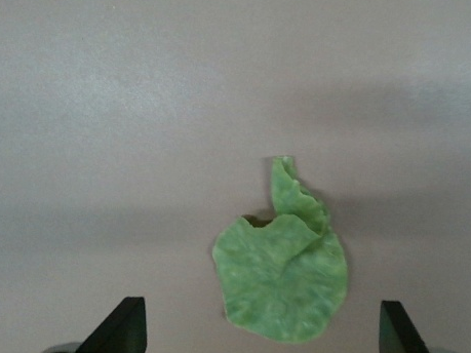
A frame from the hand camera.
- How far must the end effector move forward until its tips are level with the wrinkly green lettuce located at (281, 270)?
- 5.8in
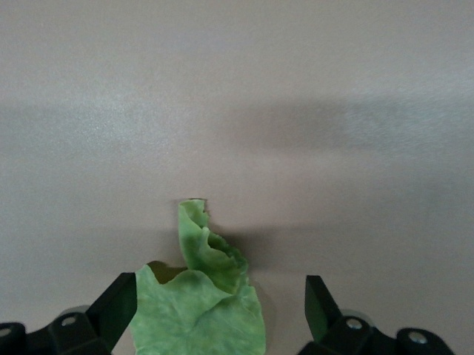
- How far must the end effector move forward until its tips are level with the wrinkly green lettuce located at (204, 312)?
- 1.3in
